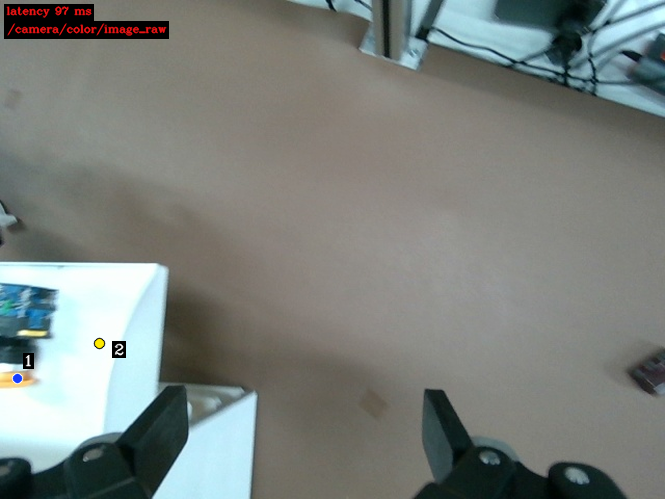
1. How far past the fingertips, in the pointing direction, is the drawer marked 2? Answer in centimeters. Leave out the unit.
15
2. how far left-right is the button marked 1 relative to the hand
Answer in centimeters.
left 25
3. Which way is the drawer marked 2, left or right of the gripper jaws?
left
